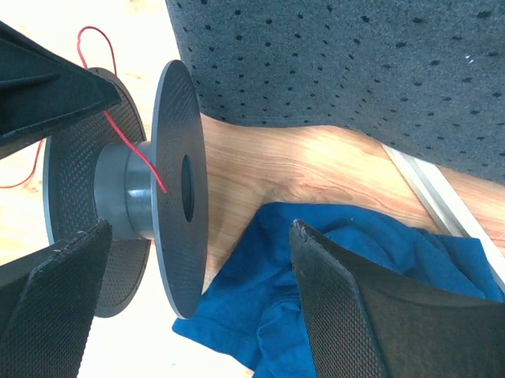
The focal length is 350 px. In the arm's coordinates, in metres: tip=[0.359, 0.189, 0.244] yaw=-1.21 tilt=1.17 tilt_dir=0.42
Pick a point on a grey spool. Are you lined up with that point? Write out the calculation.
Grey spool: at (172, 221)
Going straight down, the gripper lands at: (235, 262)
Error right in the image ~ -0.028 m
Error up in the image ~ 0.016 m
Image right, in the arm's axes = (cos(yaw), sin(yaw)) = (cos(-1.21), sin(-1.21)) = (0.353, -0.936)
Image up, in the arm's axes = (-sin(yaw), cos(yaw)) = (0.936, 0.353)
Move = error right * image right + error up * image up = -0.028 * (0.353, -0.936) + 0.016 * (0.936, 0.353) = (0.005, 0.032) m
New position = tip + move = (0.359, 0.189) + (0.005, 0.032) = (0.364, 0.221) m
Length of the move = sqrt(0.005**2 + 0.032**2) = 0.032 m
Lined up (within 0.02 m)? 0.032 >= 0.02, so no
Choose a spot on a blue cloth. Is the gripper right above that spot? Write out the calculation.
Blue cloth: at (245, 323)
Going straight down, the gripper lands at: (235, 262)
Error right in the image ~ 0.009 m
Error up in the image ~ -0.057 m
Image right, in the arm's axes = (cos(yaw), sin(yaw)) = (cos(-1.21), sin(-1.21)) = (0.353, -0.936)
Image up, in the arm's axes = (-sin(yaw), cos(yaw)) = (0.936, 0.353)
Move = error right * image right + error up * image up = 0.009 * (0.353, -0.936) + (-0.057) * (0.936, 0.353) = (-0.050, -0.029) m
New position = tip + move = (0.359, 0.189) + (-0.050, -0.029) = (0.309, 0.160) m
Length of the move = sqrt((-0.050)**2 + (-0.029)**2) = 0.058 m
Lined up (within 0.02 m)? 0.058 >= 0.02, so no
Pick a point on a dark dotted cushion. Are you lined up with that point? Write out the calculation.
Dark dotted cushion: at (417, 68)
Going straight down, the gripper lands at: (235, 262)
Error right in the image ~ 0.113 m
Error up in the image ~ 0.088 m
Image right, in the arm's axes = (cos(yaw), sin(yaw)) = (cos(-1.21), sin(-1.21)) = (0.353, -0.936)
Image up, in the arm's axes = (-sin(yaw), cos(yaw)) = (0.936, 0.353)
Move = error right * image right + error up * image up = 0.113 * (0.353, -0.936) + 0.088 * (0.936, 0.353) = (0.122, -0.075) m
New position = tip + move = (0.359, 0.189) + (0.122, -0.075) = (0.481, 0.114) m
Length of the move = sqrt(0.122**2 + (-0.075)**2) = 0.143 m
Lined up (within 0.02 m)? 0.143 >= 0.02, so no
